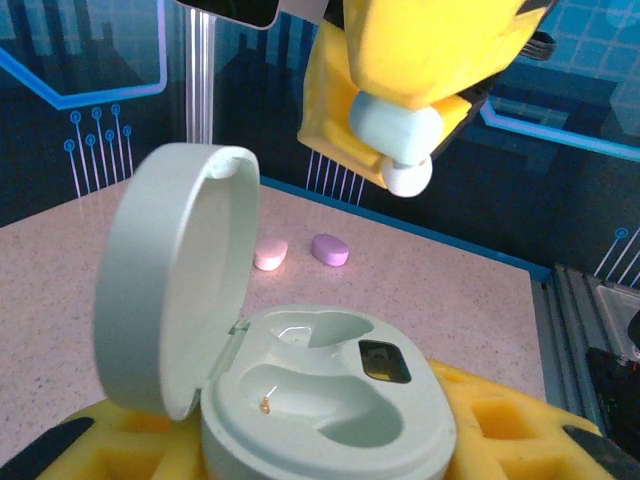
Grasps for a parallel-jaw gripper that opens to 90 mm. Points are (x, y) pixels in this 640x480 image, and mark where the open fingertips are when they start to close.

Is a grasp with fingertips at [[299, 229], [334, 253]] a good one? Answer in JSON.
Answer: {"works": false, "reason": "finger_hits_object"}

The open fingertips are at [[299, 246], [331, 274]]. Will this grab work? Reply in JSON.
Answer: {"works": false, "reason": "slips"}

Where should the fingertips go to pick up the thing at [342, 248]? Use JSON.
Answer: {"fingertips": [[309, 240], [349, 268]]}

